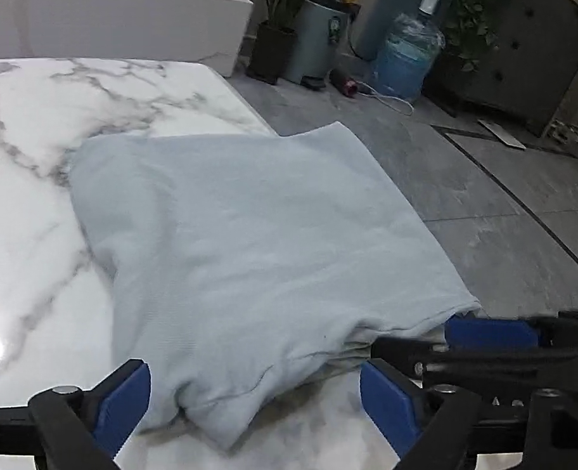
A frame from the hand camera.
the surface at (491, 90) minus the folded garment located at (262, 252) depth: 207 cm.
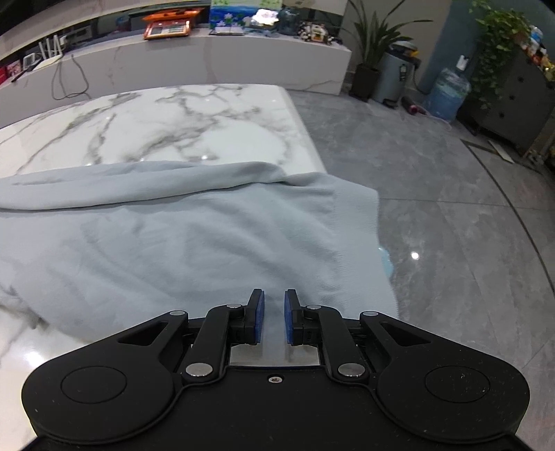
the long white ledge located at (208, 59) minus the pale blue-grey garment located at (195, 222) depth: 87 cm.
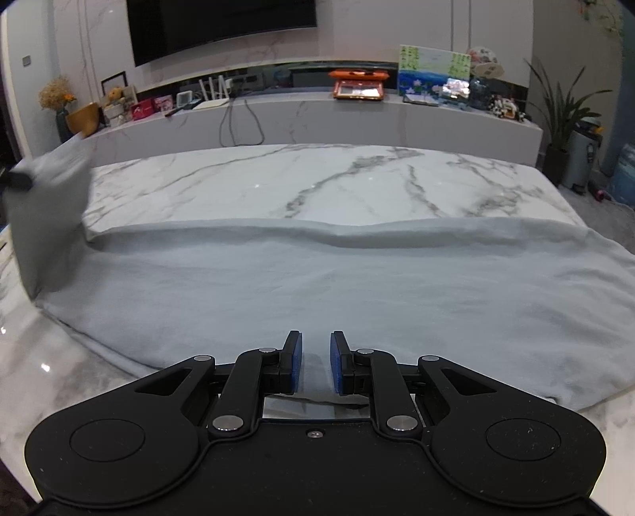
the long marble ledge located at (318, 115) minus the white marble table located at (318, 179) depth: 93 cm.
